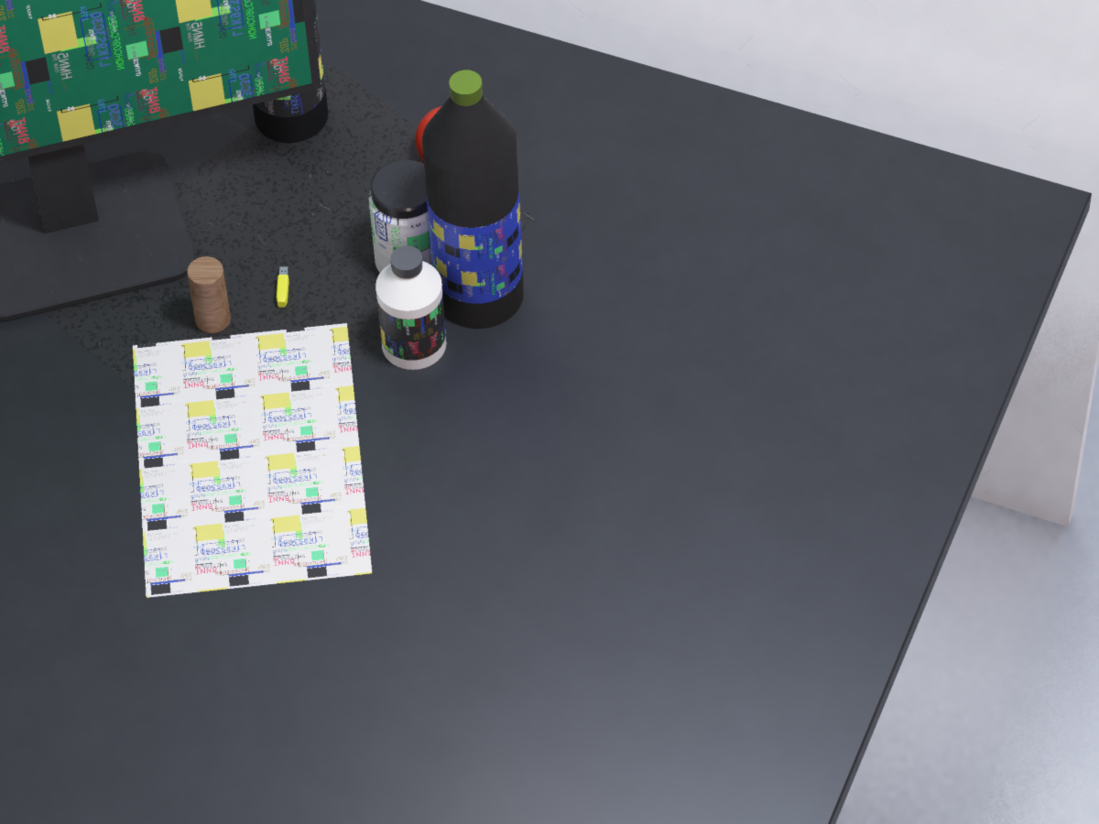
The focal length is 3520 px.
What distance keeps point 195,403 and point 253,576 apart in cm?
21.2

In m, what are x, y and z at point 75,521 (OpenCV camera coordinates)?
(-0.447, 0.103, 3.315)

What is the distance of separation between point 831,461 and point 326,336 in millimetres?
510

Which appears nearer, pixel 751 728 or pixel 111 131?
pixel 751 728

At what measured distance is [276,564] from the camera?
3.28 meters

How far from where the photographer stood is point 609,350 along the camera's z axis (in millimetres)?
3420

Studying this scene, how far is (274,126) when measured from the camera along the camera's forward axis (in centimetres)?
357.2

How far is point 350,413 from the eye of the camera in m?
3.38

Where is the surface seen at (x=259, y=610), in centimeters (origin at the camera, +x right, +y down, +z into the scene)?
(-26.8, 18.3, 325.0)

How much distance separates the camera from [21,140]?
3382 millimetres

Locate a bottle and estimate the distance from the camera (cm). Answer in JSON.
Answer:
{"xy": [410, 310], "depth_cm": 333.7}

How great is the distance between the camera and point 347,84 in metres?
3.63

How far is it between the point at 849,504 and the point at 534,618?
32.1 centimetres

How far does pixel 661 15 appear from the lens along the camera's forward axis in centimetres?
376.5

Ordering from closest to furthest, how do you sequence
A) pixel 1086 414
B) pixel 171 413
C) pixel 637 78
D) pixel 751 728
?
pixel 751 728 → pixel 171 413 → pixel 637 78 → pixel 1086 414

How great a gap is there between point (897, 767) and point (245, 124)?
1070mm

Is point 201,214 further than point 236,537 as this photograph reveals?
Yes

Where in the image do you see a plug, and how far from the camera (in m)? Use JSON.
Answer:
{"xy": [282, 287], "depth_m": 3.460}

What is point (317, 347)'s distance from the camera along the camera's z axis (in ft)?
11.25
